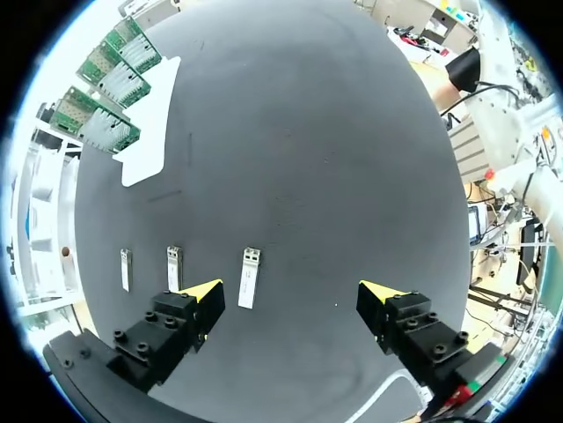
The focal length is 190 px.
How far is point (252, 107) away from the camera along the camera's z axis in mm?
177

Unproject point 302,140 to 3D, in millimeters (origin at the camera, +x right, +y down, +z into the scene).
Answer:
(12, -74, 173)

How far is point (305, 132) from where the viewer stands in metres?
0.17

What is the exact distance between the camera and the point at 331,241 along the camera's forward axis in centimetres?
16.5

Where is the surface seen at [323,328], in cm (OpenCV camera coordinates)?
(3.3, 11.2, 15.8)

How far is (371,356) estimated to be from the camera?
5.99 inches

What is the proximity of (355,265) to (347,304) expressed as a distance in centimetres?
4.0

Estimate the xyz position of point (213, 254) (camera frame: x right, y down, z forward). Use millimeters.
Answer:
(-75, 38, 167)

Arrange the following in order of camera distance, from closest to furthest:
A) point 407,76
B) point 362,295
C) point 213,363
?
point 362,295 < point 213,363 < point 407,76

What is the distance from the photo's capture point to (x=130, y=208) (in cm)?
17.3

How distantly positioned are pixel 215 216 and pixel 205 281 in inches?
2.66

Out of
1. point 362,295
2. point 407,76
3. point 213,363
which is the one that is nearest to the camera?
point 362,295

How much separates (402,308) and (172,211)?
21.1 centimetres

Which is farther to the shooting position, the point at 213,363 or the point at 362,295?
the point at 213,363

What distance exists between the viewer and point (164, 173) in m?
0.17

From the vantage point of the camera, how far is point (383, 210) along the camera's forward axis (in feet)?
0.54

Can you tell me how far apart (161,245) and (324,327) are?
19.4cm

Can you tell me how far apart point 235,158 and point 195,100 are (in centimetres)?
11.1

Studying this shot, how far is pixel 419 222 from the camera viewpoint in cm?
16.3

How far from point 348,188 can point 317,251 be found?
6.6cm

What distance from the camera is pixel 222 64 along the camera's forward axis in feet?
0.61

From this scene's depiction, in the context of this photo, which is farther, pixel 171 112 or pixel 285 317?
pixel 171 112
